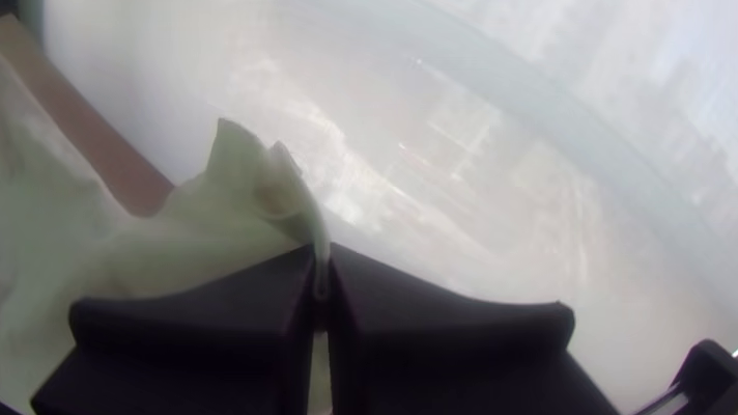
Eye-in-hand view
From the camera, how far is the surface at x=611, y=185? 35.2 cm
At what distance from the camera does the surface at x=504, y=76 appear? 35.3 cm
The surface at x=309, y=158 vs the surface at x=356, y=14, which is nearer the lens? The surface at x=356, y=14
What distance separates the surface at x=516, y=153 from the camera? 39.0 cm
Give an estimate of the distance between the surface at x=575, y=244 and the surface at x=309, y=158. 39.9 cm
